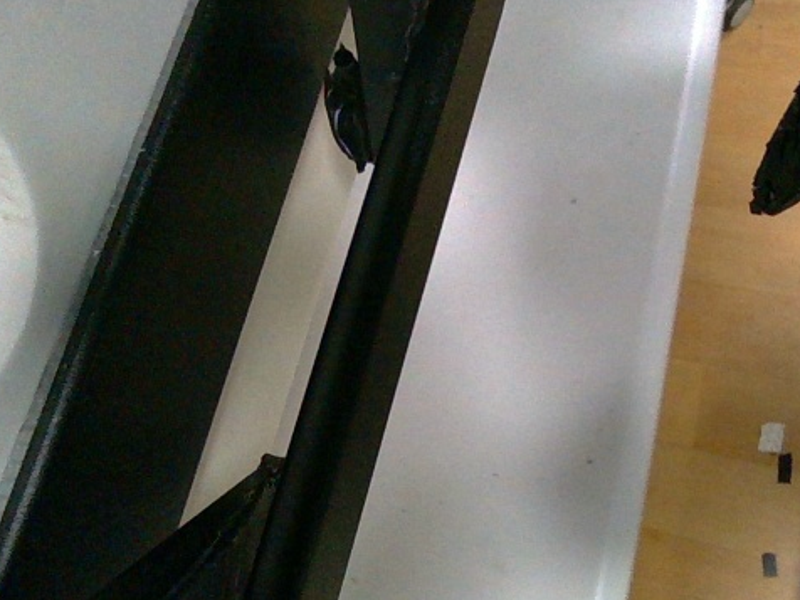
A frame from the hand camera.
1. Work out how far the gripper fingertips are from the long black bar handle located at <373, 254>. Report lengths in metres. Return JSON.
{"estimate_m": 0.042}
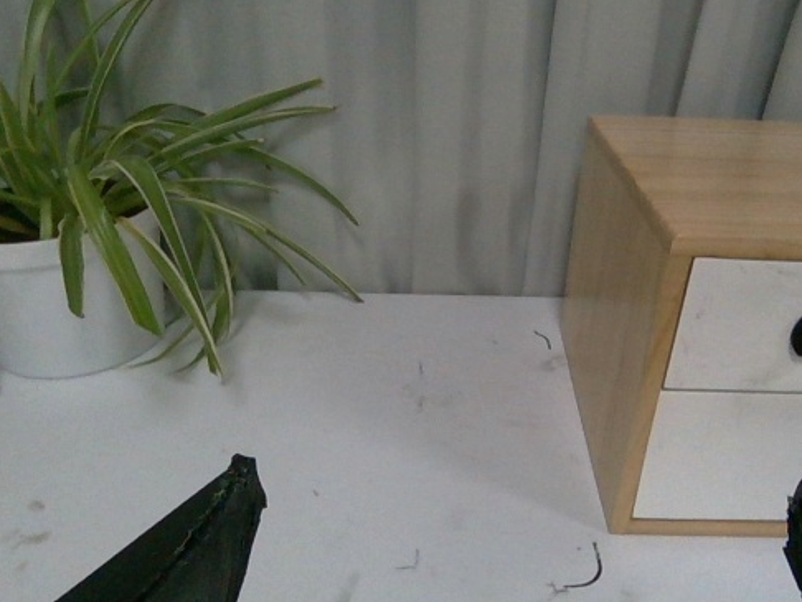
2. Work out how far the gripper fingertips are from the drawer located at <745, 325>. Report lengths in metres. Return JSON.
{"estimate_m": 0.280}
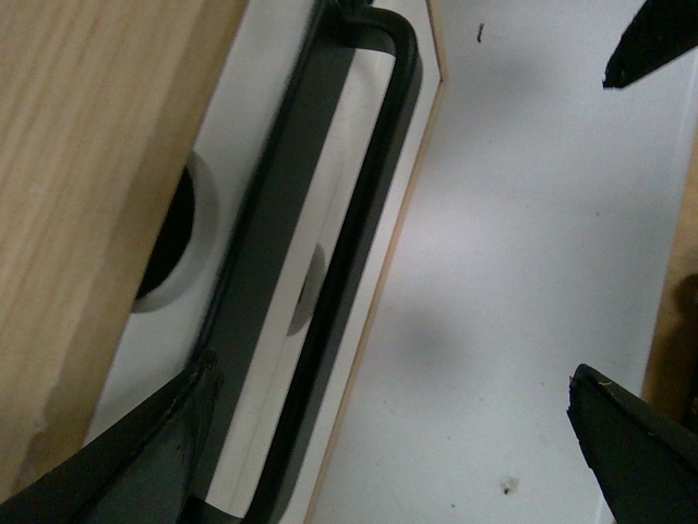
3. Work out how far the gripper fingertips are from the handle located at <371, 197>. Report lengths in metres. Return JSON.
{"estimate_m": 0.048}
